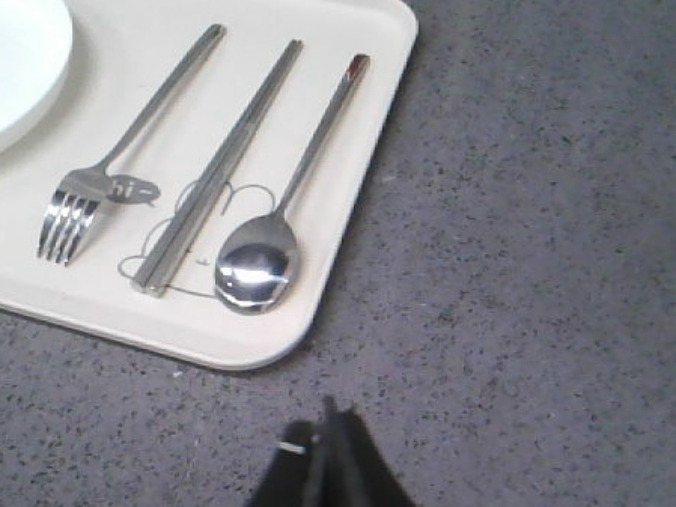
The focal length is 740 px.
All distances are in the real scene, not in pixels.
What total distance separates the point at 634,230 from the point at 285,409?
0.191 meters

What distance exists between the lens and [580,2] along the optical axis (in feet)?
1.552

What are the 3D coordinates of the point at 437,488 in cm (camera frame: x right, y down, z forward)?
(3.9, 9.2, 28.9)

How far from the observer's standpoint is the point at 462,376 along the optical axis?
317mm

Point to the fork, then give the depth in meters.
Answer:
(88, 184), 0.358 meters

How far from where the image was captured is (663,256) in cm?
35.6

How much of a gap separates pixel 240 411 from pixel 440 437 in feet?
0.272

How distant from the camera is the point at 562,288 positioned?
0.345 m

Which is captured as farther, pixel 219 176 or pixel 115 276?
pixel 219 176

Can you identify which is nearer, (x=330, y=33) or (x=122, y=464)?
(x=122, y=464)

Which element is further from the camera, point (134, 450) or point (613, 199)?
point (613, 199)

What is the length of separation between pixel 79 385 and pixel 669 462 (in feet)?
0.795

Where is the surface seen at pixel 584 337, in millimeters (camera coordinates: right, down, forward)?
(108, 37, 329)

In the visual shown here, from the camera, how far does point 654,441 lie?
0.302 m

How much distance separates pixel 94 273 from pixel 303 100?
15.2 cm

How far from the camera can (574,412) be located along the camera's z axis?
1.012ft

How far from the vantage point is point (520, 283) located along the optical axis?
345 mm

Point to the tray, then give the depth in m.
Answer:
[356,127], 0.401 m

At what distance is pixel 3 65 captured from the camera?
0.420 metres
